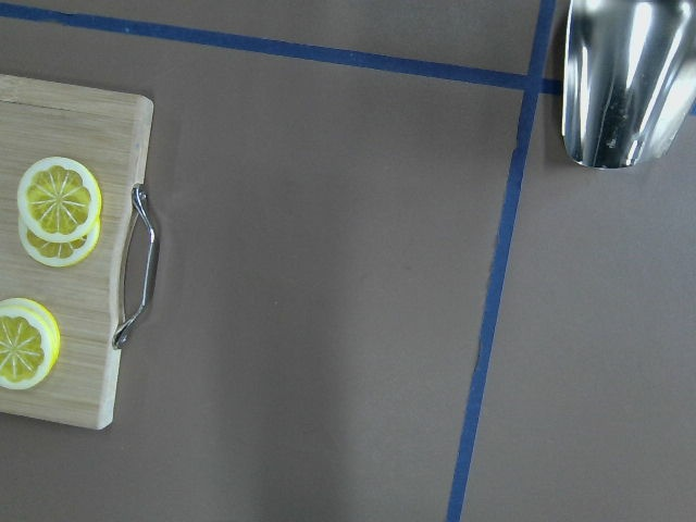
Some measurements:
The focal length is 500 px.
**Compute the depth of pixel (545, 456) in camera coordinates. (in centimeters)**
35.8 centimetres.

**How far is pixel (666, 194) from me, looking through this camera (centimeters)?**
34.2 centimetres.

**Camera-to-pixel (82, 109) range (centimeters)?**
34.9 centimetres.

**How far is pixel (557, 73) to pixel (82, 109) (centimeters)?**
32.8 centimetres.

**Checking: how far is pixel (557, 73) from my camera right now (centimeters)?**
34.3 centimetres.

**Determine the distance from pixel (283, 210) to pixel (666, 194). (in centimeters)**
26.4 centimetres.

**Checking: how far is pixel (232, 448) from my camera right now (centimeters)?**
37.2 centimetres.

